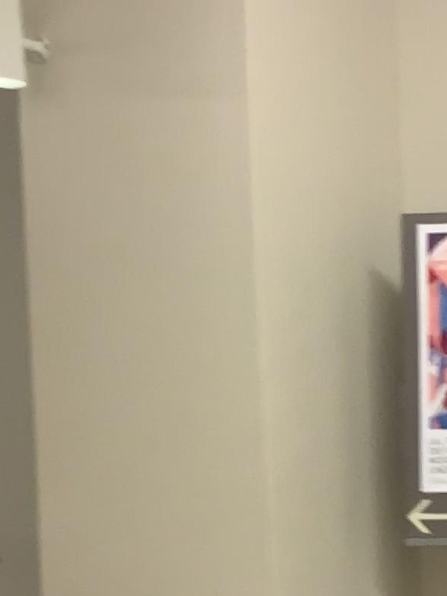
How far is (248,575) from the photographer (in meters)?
2.55

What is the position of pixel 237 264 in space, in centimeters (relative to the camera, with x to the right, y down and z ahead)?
(3, -7, 256)

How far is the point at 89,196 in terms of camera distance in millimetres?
2825

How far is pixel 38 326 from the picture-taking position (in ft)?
9.88

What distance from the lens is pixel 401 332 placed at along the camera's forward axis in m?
2.76

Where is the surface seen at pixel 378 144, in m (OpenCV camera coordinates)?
(0.37, -0.36, 2.91)

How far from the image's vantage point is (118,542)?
281 cm

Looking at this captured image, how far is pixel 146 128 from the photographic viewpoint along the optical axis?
2736 millimetres

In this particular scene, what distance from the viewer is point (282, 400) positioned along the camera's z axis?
8.31 feet

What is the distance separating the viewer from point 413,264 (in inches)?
105

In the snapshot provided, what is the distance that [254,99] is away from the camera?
100 inches
